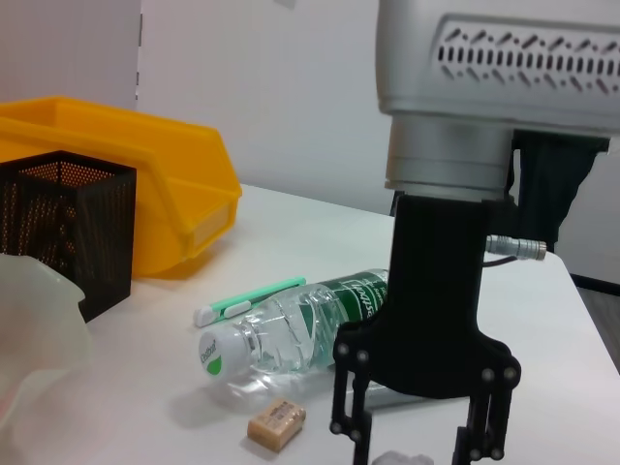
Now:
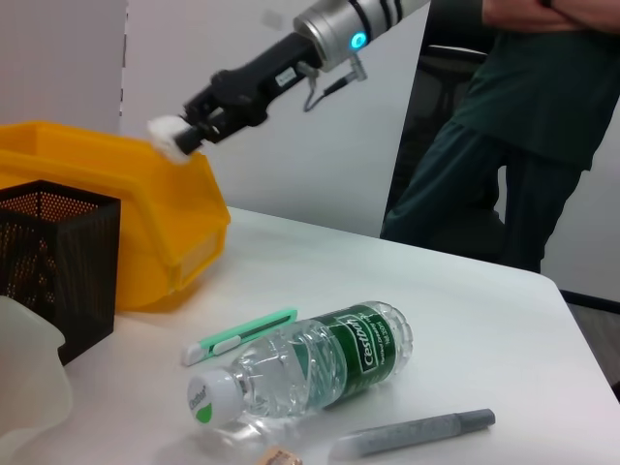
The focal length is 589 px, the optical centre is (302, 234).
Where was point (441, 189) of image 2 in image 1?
hidden
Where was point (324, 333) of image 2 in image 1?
[329, 296]
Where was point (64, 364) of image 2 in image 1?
[85, 321]
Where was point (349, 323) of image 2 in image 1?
[353, 287]
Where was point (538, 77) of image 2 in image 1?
hidden
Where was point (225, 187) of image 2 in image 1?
[238, 164]
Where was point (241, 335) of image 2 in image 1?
[251, 301]
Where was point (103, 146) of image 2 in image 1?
[119, 121]
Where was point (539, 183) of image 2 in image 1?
[552, 165]
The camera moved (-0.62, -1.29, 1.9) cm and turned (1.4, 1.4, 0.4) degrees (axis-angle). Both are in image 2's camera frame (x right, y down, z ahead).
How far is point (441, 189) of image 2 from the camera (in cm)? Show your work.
Match in image 1: hidden, so can't triangulate
Depth by eye ~ 168.1 cm
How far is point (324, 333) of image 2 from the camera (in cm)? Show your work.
Match in image 1: (329, 296)
Lens distortion: small
Without the rotation = (329, 296) rotated by (-1.4, -1.4, -0.4) degrees = (315, 310)
Shift in y = 310 - 333 = -23 px
Pixels from centre = 310 - 234 = 76 px
Depth = (focal length * move down - pixels from centre * move ahead) / shift = (589 * (-1.29) - 76 * 1.9) / (-23) = (-759.81 - 144.4) / (-23) = -904.21 / (-23) = 39.3 cm
